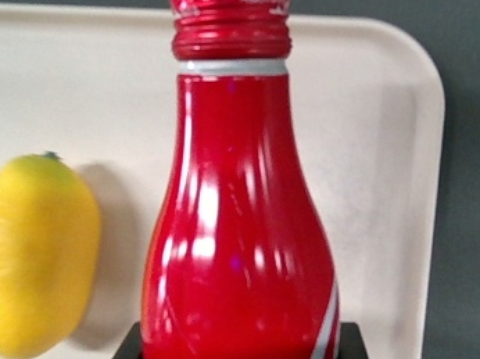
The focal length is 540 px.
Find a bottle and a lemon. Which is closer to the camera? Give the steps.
Bottle: pixel (240, 320), depth: about 10.7 cm
Lemon: pixel (31, 230), depth: about 18.4 cm
Comparison: 10.7 < 18.4
Closer to the camera: bottle
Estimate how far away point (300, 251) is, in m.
0.113
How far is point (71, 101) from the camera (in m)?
0.236
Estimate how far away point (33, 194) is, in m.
0.188
